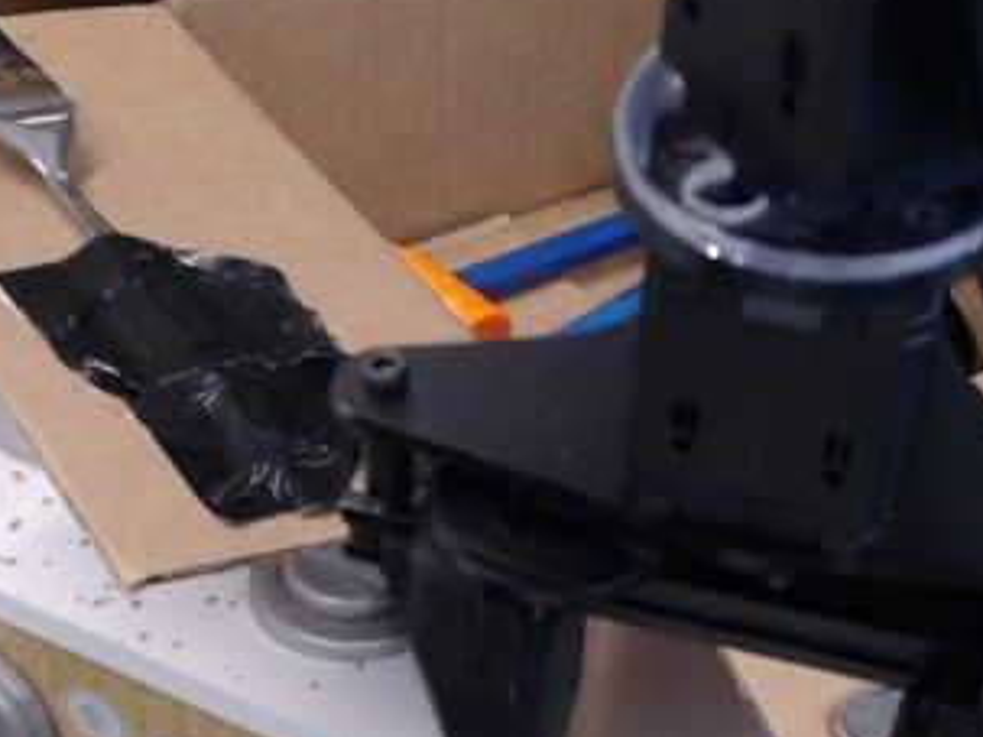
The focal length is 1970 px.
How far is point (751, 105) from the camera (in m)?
0.177
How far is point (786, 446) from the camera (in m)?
0.204
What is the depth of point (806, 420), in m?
0.201
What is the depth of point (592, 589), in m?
0.241
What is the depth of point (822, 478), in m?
0.206
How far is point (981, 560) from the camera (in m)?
0.213
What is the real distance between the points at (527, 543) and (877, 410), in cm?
5.5
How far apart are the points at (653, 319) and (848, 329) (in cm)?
2.0
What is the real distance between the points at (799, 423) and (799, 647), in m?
0.043
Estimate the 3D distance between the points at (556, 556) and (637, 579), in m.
0.010
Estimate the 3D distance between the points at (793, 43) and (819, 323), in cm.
3.2
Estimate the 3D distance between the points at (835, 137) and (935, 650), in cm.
7.9
